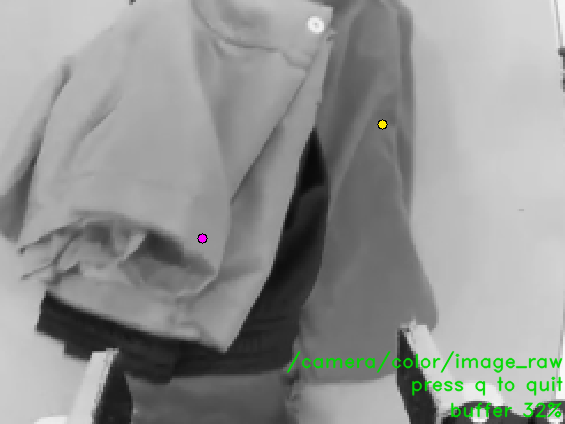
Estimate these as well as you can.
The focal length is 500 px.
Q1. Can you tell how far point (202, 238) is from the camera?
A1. 21.5cm

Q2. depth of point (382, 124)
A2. 34.0cm

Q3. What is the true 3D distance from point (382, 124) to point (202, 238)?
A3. 17.7cm

